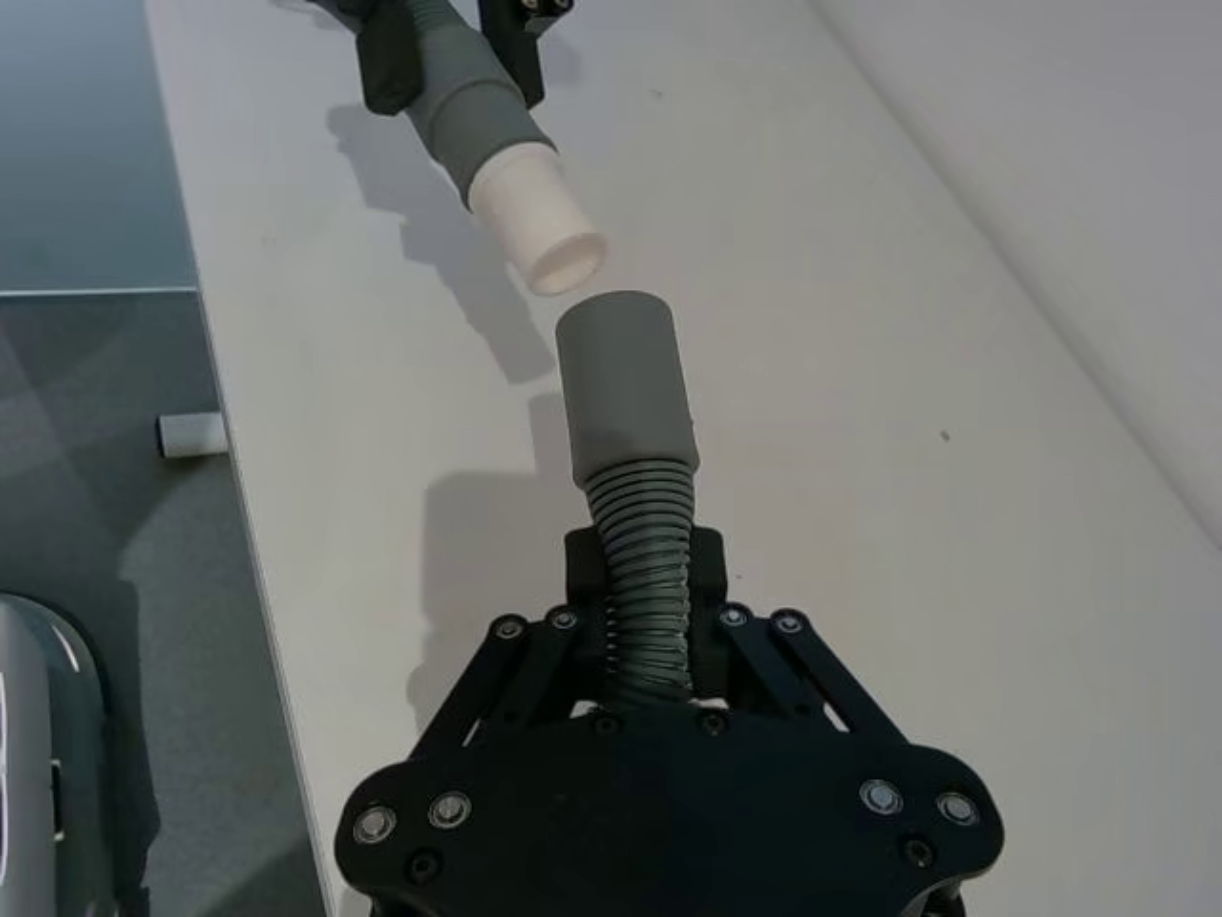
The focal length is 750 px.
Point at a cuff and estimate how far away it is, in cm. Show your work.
Location: (625, 373)
Edges: (564, 396), (683, 377)
Size in pixels = √((683 − 564)² + (396 − 377)²) = 121 px
True size ≈ 2.7 cm
Distance from the camera = focal length × true size / size in pixels = 750 × 2.7 / 121 = 16.7 cm
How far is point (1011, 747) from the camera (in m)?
0.29
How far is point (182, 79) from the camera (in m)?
0.33
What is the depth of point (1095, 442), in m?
0.39
